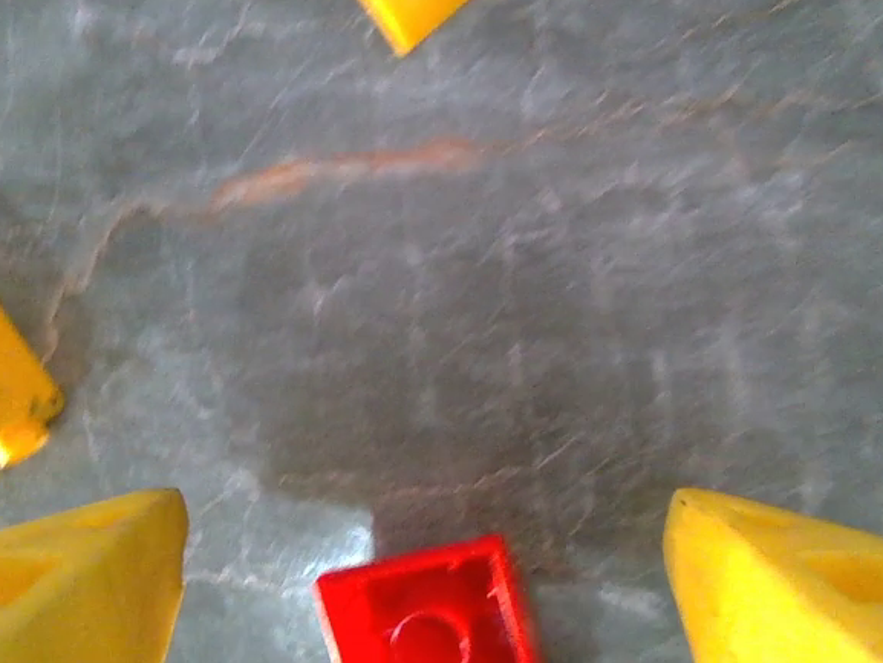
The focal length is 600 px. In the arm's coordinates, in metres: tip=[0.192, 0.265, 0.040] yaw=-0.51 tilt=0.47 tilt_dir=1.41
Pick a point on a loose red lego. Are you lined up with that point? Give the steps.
Loose red lego: pixel (429, 613)
Where the gripper would land: (449, 469)
Gap right in the picture ≈ -0.001 m
Gap up in the picture ≈ -0.018 m
Picture right, in the arm's axes = (cos(yaw), sin(yaw)) = (cos(-0.51), sin(-0.51)) = (0.873, -0.488)
Picture up, in the arm's axes = (-sin(yaw), cos(yaw)) = (0.488, 0.873)
Move = gap right · picture right + gap up · picture up = -0.001 · (0.873, -0.488) + (-0.018) · (0.488, 0.873) = (-0.010, -0.015) m
New position = tip + move = (0.192, 0.265) + (-0.010, -0.015) = (0.182, 0.250) m
Length of the move = √((-0.010)² + (-0.015)²) = 0.018 m
Lined up (within 0.02 m)? 0.018 < 0.02, so yes
